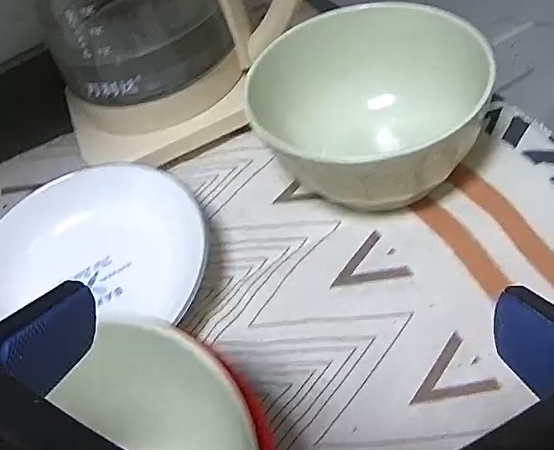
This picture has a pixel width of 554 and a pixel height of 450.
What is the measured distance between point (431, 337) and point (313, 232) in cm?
10.4

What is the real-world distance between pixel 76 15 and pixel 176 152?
12.2 cm

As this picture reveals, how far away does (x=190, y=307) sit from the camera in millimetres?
369

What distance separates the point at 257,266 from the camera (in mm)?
377

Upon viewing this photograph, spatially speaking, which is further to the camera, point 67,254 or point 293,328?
point 67,254

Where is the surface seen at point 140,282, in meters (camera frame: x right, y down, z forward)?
(-0.086, 0.038, 0.388)

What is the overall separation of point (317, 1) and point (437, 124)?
23.5cm

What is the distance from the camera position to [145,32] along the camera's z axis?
15.26 inches

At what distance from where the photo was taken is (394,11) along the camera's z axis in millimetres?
397

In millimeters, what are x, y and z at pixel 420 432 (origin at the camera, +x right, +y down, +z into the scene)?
(69, 104, 290)

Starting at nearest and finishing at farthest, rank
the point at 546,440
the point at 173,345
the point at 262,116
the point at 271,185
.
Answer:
the point at 546,440
the point at 173,345
the point at 262,116
the point at 271,185

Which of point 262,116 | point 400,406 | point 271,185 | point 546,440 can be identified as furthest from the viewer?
point 271,185

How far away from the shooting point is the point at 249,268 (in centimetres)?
37.7

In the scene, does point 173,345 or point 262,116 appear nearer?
point 173,345

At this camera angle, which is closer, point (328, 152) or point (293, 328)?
point (293, 328)

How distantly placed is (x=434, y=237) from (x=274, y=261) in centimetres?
9.6

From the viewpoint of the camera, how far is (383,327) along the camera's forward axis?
0.332m

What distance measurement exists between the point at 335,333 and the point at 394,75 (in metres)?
0.185

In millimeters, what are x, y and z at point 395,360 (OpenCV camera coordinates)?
(61, 72, 318)

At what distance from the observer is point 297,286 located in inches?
14.17

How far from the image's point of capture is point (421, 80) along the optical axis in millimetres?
404

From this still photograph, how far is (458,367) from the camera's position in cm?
30.6
